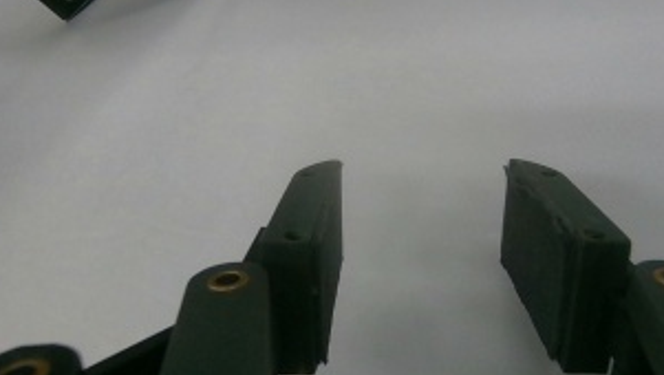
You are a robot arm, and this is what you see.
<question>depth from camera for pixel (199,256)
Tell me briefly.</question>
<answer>Pixel (199,256) has a depth from the camera of 6.0 inches.</answer>
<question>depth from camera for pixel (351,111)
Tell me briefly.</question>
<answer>Pixel (351,111) has a depth from the camera of 6.4 inches.</answer>
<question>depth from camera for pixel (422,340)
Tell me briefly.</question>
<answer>Pixel (422,340) has a depth from the camera of 4.3 inches.</answer>
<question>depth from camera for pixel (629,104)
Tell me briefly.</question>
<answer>Pixel (629,104) has a depth from the camera of 4.7 inches.</answer>
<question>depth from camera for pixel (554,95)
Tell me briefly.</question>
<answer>Pixel (554,95) has a depth from the camera of 5.2 inches.</answer>
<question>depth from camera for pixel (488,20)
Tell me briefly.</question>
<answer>Pixel (488,20) has a depth from the camera of 6.4 inches.</answer>
